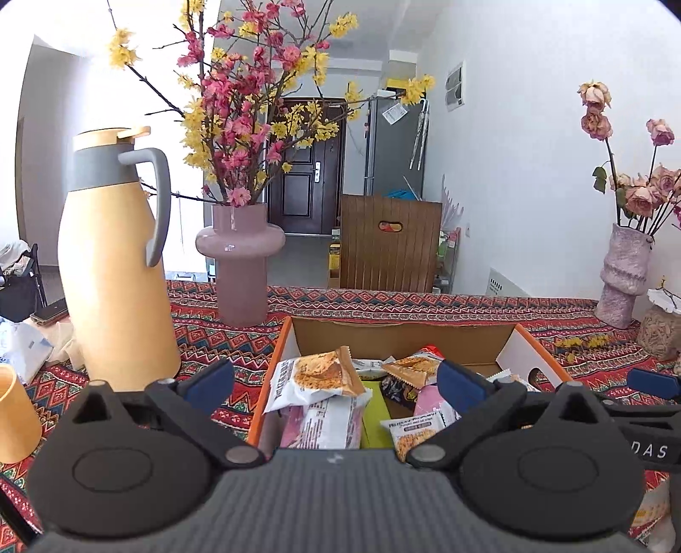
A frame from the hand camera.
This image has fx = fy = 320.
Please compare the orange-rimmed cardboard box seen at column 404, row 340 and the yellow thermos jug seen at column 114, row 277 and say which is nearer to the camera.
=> the yellow thermos jug
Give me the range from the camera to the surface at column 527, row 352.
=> 362 millimetres
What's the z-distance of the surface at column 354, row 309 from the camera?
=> 609 millimetres
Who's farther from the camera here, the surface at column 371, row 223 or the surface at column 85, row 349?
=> the surface at column 371, row 223
